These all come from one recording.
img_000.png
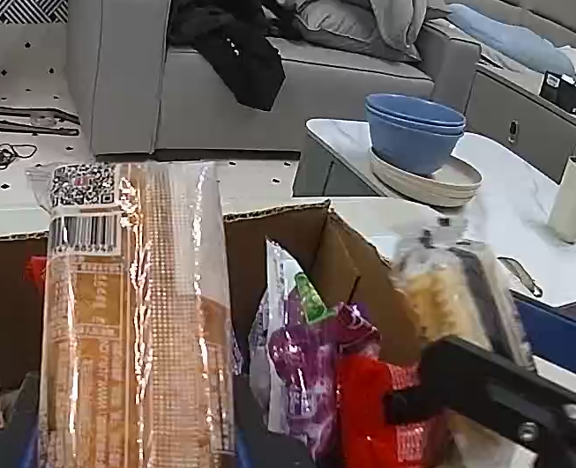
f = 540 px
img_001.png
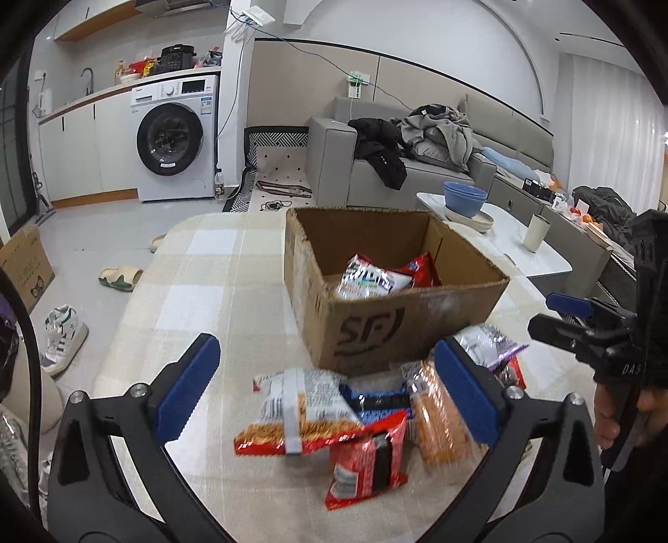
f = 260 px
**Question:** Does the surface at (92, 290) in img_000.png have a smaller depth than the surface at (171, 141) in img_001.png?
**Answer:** yes

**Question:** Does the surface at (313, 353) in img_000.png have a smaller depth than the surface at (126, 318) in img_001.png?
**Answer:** yes

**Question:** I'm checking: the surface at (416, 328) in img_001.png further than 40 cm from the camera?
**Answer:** no

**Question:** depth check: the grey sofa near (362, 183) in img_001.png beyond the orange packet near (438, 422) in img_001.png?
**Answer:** yes

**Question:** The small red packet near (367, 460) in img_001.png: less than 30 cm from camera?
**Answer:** yes

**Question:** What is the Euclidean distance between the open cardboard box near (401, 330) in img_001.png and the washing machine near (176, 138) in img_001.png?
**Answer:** 260.8 cm

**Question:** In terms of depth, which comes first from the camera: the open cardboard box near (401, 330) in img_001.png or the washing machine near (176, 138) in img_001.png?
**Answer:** the open cardboard box

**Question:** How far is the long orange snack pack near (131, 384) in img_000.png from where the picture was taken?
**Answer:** 10.2 cm

